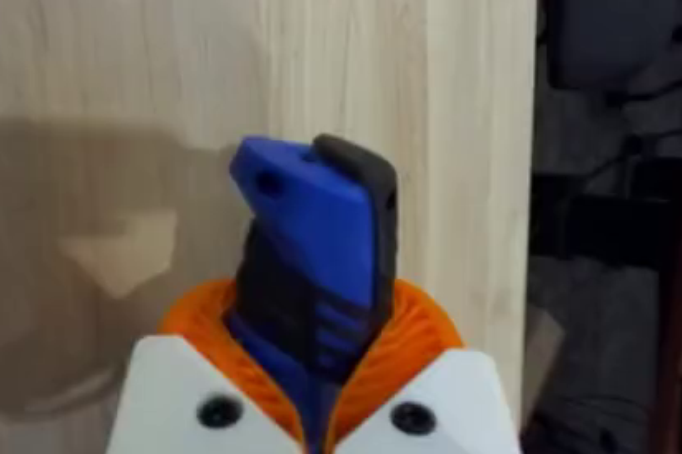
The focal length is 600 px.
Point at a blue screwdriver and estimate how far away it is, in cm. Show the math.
Location: (298, 203)
Edge pixels: (235, 299), (392, 304)
Apparent size = √((392 - 235)² + (304 - 299)²) = 157 px
Actual size ≈ 4.5 cm
Distance = focal length · actual size / apparent size = 600 · 4.5 / 157 = 17.2 cm
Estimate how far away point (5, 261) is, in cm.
20.1
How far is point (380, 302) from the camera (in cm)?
17.0
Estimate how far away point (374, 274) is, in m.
0.168
